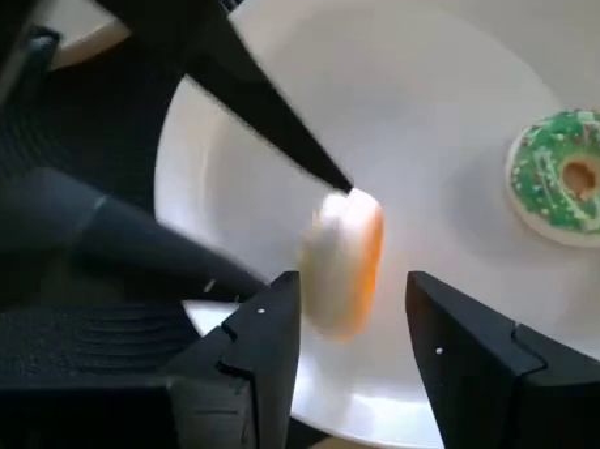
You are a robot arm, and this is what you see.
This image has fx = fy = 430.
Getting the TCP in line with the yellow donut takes 0.4 centimeters left and 0.1 centimeters up.
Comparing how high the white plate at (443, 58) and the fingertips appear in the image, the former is higher.
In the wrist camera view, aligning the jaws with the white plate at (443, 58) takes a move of 4.3 centimeters right and 5.6 centimeters up.
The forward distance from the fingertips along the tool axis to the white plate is 9.8 centimeters.
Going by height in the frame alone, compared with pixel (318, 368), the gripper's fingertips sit higher.
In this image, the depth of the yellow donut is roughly 12.1 centimeters.
